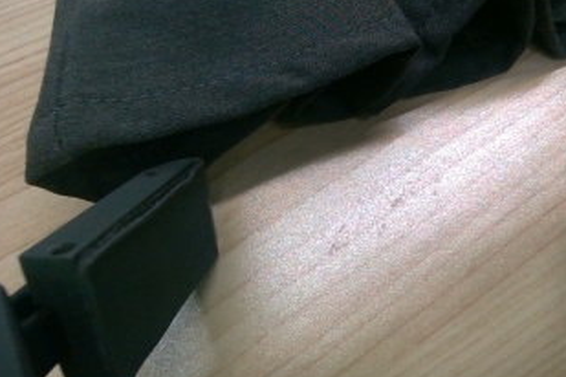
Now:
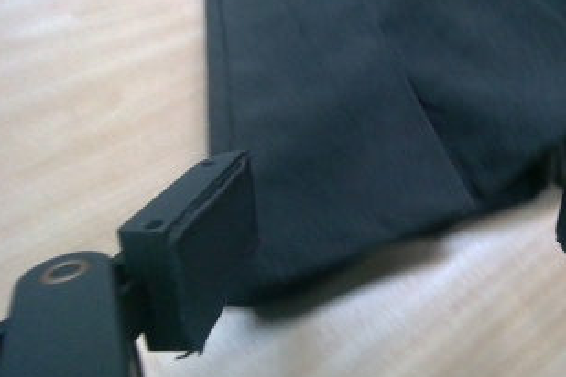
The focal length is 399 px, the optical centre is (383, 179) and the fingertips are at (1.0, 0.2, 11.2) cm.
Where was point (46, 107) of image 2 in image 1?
out of view
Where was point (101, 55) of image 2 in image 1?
out of view
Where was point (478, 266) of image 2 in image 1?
[432, 146]
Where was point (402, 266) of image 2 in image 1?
[325, 151]
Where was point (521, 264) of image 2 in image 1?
[491, 143]
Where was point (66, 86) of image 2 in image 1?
out of view
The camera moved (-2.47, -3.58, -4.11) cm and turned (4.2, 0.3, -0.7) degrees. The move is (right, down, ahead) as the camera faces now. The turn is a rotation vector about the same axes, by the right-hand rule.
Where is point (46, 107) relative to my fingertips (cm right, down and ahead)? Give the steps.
Match in image 1: out of view, so can't triangulate
Depth ≈ 18.1 cm
Right of the camera = (x - centre x) × depth / focal length = (46 - 383) × 18.1 / 399 = -15.3 cm
Down from the camera = (y - centre y) × depth / focal length = (107 - 179) × 18.1 / 399 = -3.3 cm
From the fingertips = (right, down, depth) - fingertips = (-15.3, -3.3, 18.1) - (1.0, 0.2, 11.2) = (-16.3, -3.5, 6.9) cm
Is that point where the fingertips would close? no
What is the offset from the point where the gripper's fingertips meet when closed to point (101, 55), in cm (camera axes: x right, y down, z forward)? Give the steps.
Match in image 1: out of view, so can't triangulate
Depth ≈ 19.5 cm
Right of the camera = (x - centre x) × depth / focal length = (101 - 383) × 19.5 / 399 = -13.8 cm
Down from the camera = (y - centre y) × depth / focal length = (55 - 179) × 19.5 / 399 = -6.1 cm
From the fingertips = (right, down, depth) - fingertips = (-13.8, -6.1, 19.5) - (1.0, 0.2, 11.2) = (-14.8, -6.3, 8.3) cm
Is that point where the fingertips would close? no
